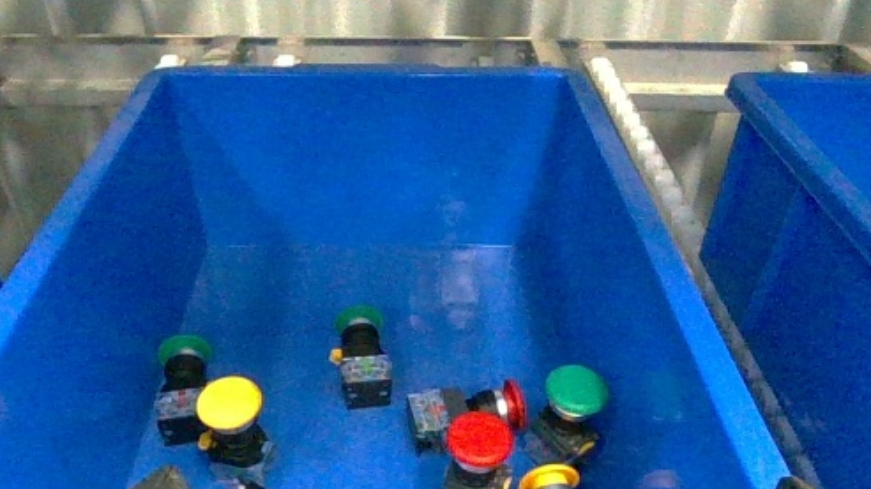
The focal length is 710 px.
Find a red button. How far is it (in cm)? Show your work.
Location: (479, 440)
Opposite edges: (456, 417), (502, 463)
Span in pixels = √((502 − 456)² + (463 − 417)²) = 65 px
Physical span ≈ 4.0 cm
Distance from the camera = focal length × physical span ÷ span in pixels = 710 × 4.0 ÷ 65 = 43.7 cm
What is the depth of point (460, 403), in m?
0.507
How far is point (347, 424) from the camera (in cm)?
51.8
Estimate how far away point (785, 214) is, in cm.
48.6
